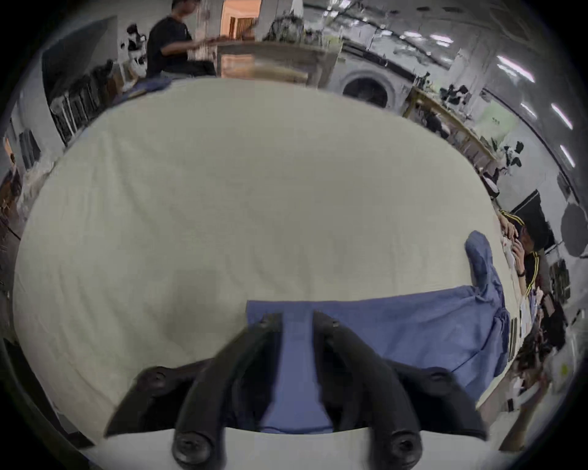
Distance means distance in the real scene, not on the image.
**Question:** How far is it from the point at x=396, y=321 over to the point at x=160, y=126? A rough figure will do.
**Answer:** 0.56 meters

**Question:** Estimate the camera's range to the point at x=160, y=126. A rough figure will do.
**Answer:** 0.26 meters

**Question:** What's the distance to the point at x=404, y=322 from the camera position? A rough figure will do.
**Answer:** 0.19 meters

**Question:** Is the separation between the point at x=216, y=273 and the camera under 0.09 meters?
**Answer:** no

